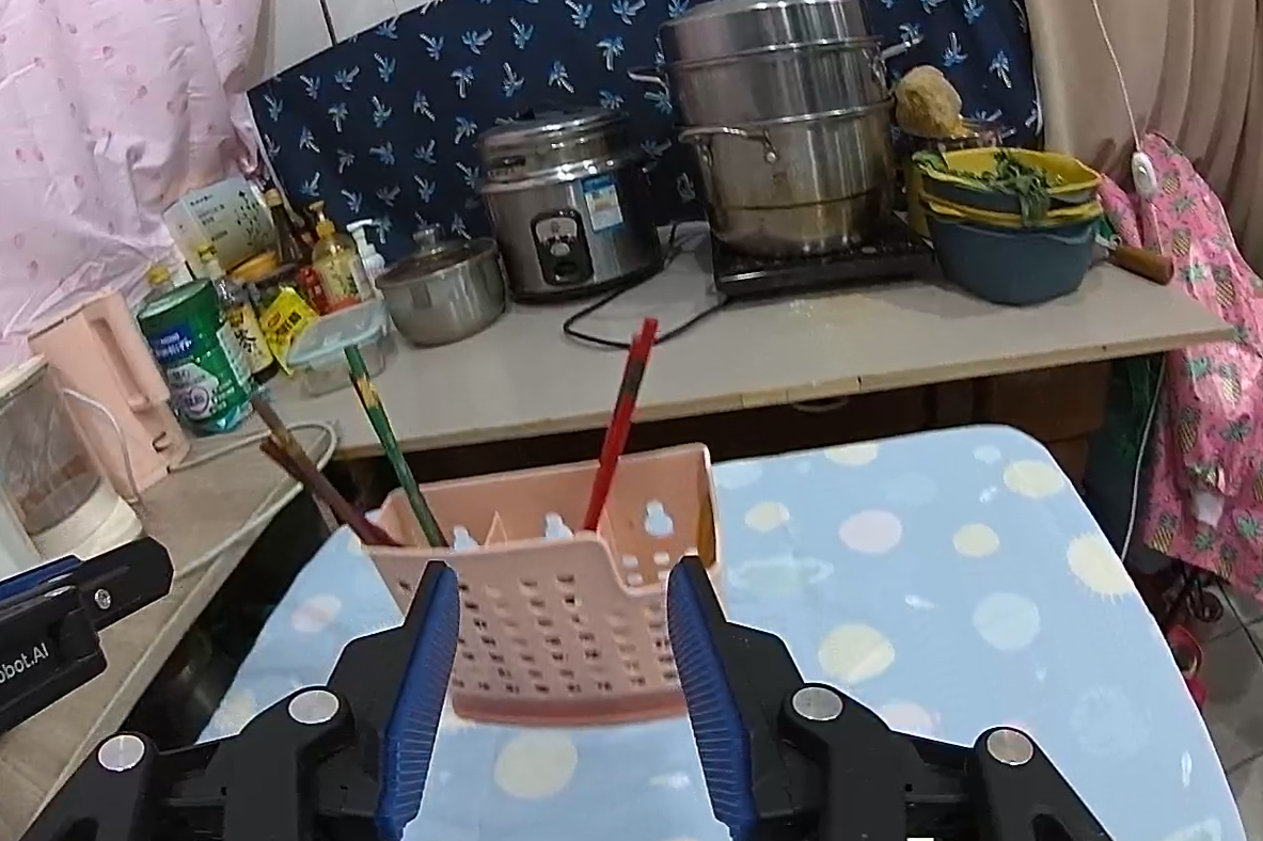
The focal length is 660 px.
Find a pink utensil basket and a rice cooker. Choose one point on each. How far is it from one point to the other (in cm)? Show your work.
Pink utensil basket: pixel (561, 632), depth ≈ 33.9 cm
Rice cooker: pixel (567, 193), depth ≈ 85.6 cm
Offset across the image ≈ 41.4 cm
Depth offset = 85.6 − 33.9 = 51.7 cm
Distance = √(offset across the image² + depth offset²) = √(41.4² + 51.7²) = 66.2 cm
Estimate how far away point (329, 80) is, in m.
1.09
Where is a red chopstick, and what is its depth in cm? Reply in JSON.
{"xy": [650, 329], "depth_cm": 31.5}
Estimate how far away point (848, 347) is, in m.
0.64
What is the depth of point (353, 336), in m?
0.86
